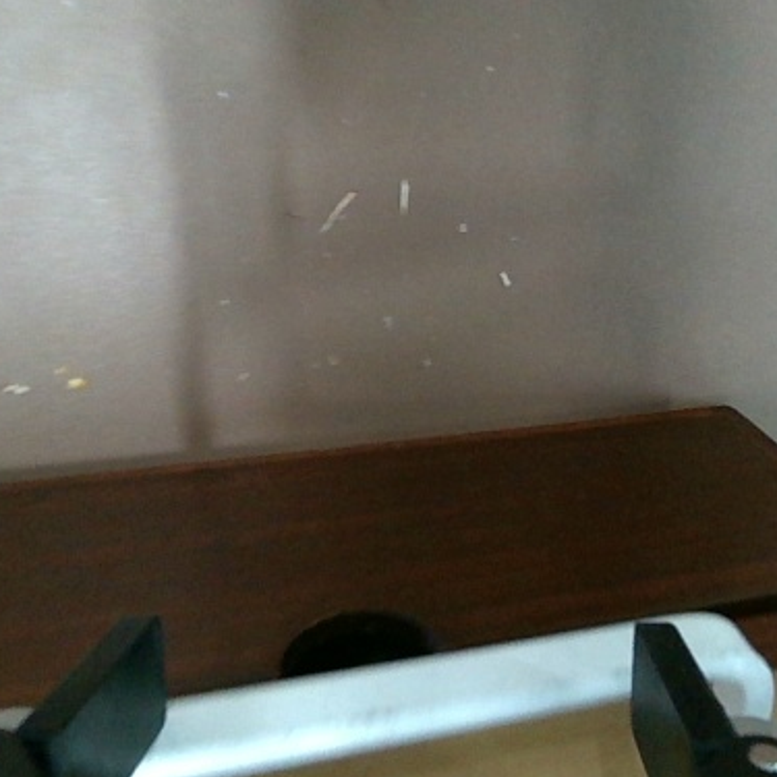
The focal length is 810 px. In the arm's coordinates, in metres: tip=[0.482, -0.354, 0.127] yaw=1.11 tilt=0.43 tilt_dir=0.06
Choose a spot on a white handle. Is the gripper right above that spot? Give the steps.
White handle: pixel (434, 701)
Spot straight below the gripper: (389, 660)
Error right in the picture ~ 0.006 m
Error up in the picture ~ 0.004 m
Picture right, in the arm's axes = (cos(yaw), sin(yaw)) = (cos(1.11), sin(1.11)) = (0.445, 0.896)
Picture up, in the arm's axes = (-sin(yaw), cos(yaw)) = (-0.896, 0.445)
Move = error right * picture right + error up * picture up = 0.006 * (0.445, 0.896) + 0.004 * (-0.896, 0.445) = (-0.001, 0.007) m
New position = tip + move = (0.482, -0.354) + (-0.001, 0.007) = (0.481, -0.347) m
Distance to move = sqrt((-0.001)**2 + 0.007**2) = 0.007 m
Lined up (within 0.02 m)? 0.007 < 0.02, so yes
